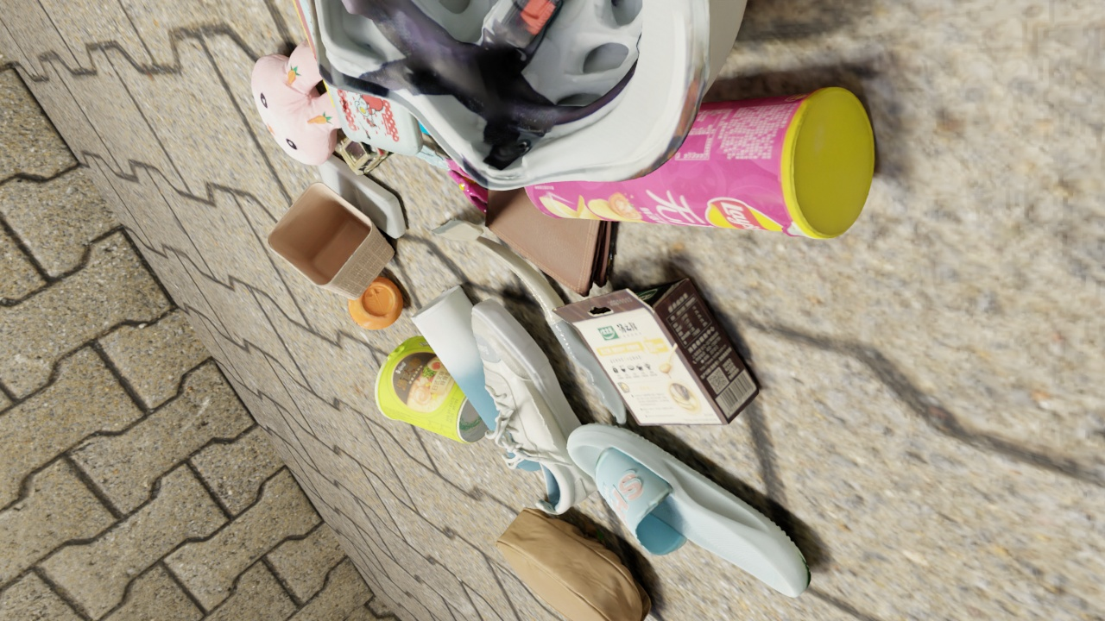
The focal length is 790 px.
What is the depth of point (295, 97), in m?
0.787
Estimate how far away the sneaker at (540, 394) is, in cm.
79.7
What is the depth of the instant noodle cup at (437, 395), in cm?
95.4
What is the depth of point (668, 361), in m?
0.577
